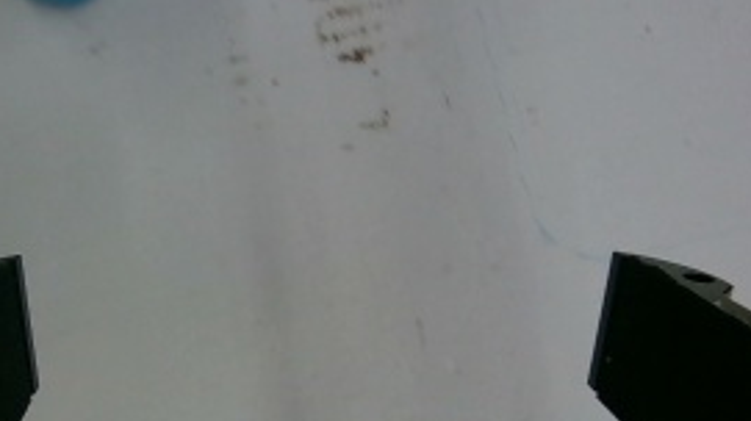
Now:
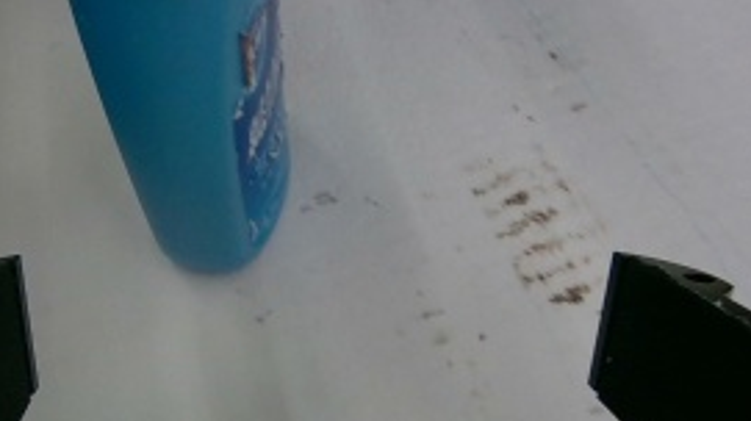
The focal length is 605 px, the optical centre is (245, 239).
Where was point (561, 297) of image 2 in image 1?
[347, 56]
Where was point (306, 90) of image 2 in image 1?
out of view
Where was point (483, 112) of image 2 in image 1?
out of view
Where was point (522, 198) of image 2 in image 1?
out of view
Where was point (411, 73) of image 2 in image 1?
out of view
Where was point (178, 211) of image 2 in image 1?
out of view
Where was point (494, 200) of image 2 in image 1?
out of view
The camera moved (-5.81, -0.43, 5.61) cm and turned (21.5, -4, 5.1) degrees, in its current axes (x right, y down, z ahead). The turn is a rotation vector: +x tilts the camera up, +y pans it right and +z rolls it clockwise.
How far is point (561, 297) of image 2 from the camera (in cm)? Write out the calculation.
In image 1: (347, 56)
Lens distortion: small
Corrected for the turn = (347, 56) rotated by (-21.5, 4, -5.1) degrees = (380, 277)
Disparity in x = 380 - 561 = -181 px
Pixels from centre = 380 - 245 = 135 px
Depth = (focal length * move right - pixels from centre * move ahead) / disparity = (605 * (-5.81) - 135 * 5.61) / (-181) = (-3515.05 - 757.35) / (-181) = -4272.4 / (-181) = 23.6 cm
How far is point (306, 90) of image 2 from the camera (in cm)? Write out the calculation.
In image 1: out of view, so can't triangulate
Depth ~ 28.8 cm
